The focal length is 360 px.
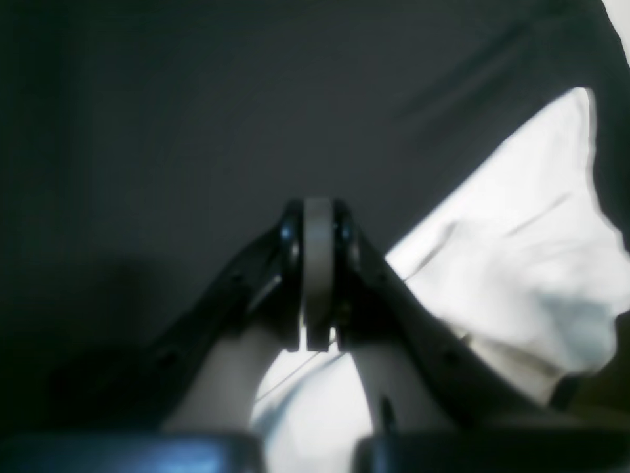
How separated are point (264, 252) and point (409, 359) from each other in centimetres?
4.5

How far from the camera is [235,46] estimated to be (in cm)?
18.6

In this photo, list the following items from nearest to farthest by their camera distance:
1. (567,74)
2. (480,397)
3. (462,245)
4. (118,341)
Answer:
1. (480,397)
2. (118,341)
3. (462,245)
4. (567,74)

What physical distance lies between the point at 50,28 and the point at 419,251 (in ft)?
0.718

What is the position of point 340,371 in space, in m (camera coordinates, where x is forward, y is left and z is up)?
(0.193, -0.014, -0.073)

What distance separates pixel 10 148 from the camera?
14.3 cm

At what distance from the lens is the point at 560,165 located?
0.962 ft

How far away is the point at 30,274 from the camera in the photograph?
141mm

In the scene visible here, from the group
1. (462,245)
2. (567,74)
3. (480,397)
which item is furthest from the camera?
(567,74)

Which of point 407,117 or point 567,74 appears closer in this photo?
point 407,117

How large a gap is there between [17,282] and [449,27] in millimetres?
298

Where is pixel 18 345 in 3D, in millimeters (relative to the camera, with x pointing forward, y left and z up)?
(139, 117, -43)

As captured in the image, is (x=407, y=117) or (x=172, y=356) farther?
(x=407, y=117)

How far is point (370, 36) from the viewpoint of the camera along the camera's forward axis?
0.225 meters

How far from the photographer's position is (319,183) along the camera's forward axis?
0.661ft

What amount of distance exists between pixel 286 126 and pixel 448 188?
12.0 cm

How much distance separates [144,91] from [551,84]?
0.322m

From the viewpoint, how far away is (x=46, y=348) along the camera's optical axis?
142 millimetres

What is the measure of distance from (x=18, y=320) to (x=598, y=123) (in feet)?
1.522

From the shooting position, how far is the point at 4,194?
5.54 inches

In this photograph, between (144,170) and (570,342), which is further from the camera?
(570,342)

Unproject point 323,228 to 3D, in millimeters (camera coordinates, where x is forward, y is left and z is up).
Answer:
(99, -2, 2)

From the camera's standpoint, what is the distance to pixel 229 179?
0.179m
